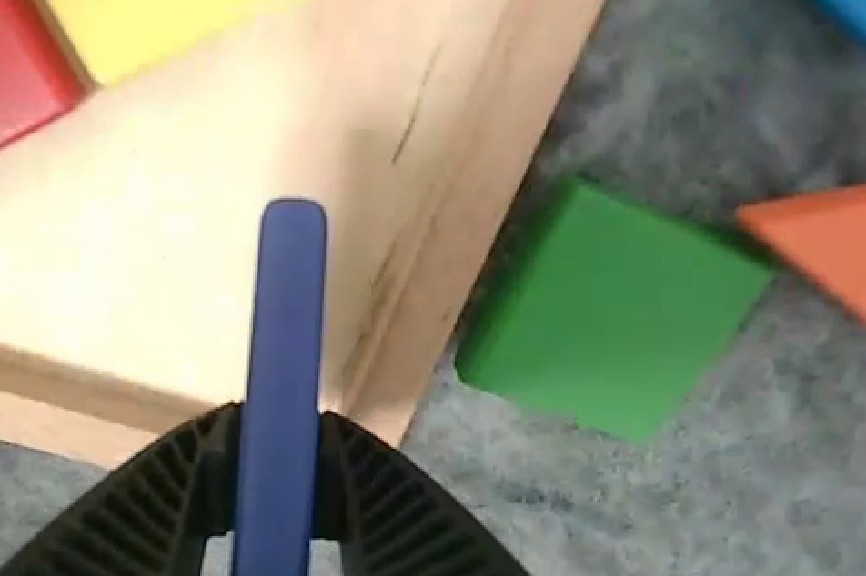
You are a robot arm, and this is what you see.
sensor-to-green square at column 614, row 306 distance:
12.6 cm
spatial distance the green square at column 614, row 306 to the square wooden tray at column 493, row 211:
2.4 cm
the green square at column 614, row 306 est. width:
3.6 cm
